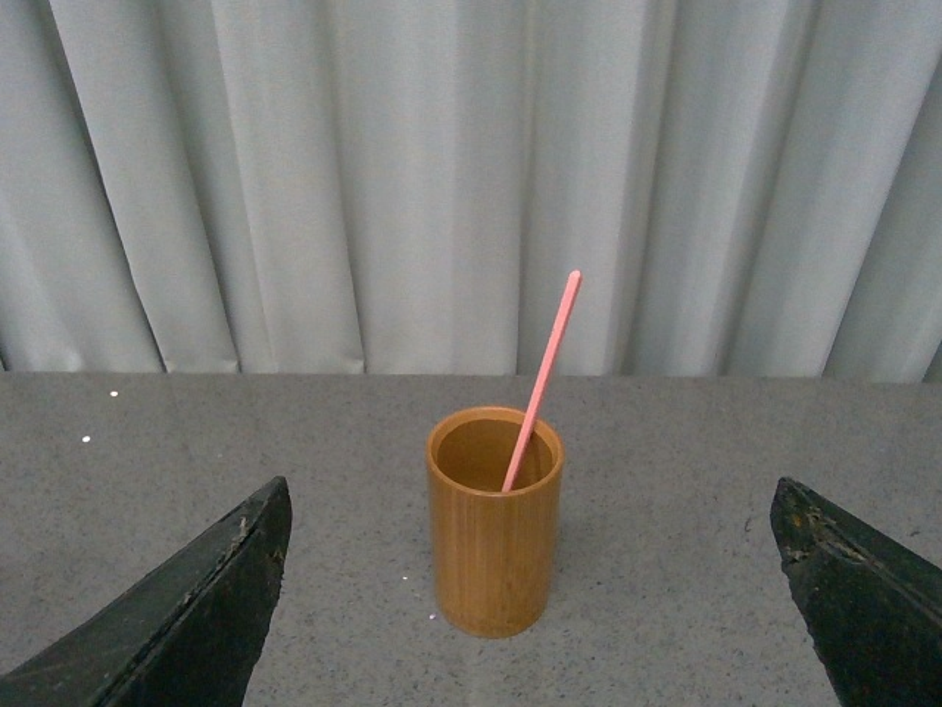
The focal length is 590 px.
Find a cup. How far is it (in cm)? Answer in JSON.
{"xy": [492, 536], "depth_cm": 33.3}
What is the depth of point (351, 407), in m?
0.604
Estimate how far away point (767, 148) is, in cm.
55.5
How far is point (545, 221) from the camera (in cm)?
61.3
